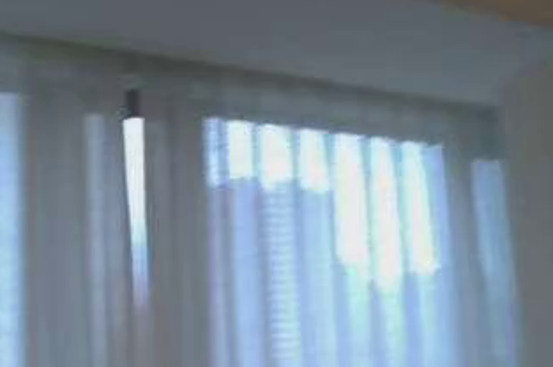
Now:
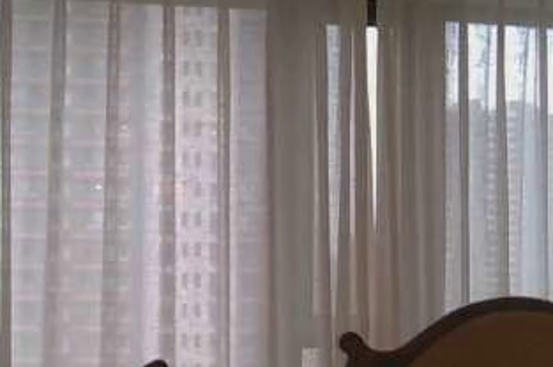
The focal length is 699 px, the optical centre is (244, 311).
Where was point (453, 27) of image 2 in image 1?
[212, 123]
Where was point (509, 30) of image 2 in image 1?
[265, 130]
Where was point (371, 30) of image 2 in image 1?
[133, 122]
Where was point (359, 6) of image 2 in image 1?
[119, 97]
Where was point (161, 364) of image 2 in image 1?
out of view
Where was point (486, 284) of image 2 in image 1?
out of view
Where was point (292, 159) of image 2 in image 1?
[52, 251]
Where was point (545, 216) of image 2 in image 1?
[304, 305]
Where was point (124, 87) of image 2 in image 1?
out of view
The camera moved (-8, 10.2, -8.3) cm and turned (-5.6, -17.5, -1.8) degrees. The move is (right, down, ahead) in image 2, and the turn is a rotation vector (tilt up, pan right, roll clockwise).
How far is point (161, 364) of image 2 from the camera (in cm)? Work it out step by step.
Same point in image 1: out of view, so can't triangulate
Depth ~ 196.8 cm
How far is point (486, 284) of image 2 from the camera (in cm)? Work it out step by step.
Same point in image 1: out of view, so can't triangulate
Depth ~ 273.6 cm
